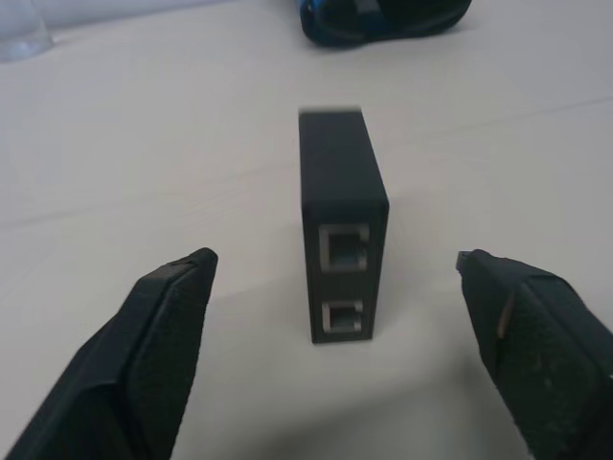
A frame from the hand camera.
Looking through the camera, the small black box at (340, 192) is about 87 mm away.
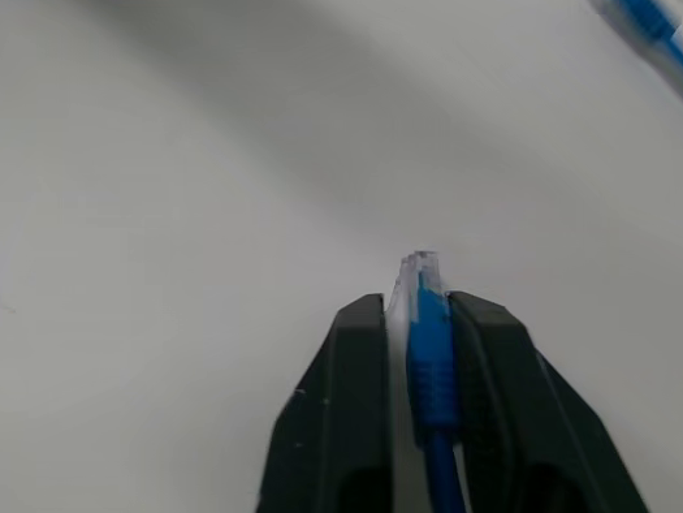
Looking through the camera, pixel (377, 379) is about 67 mm away.
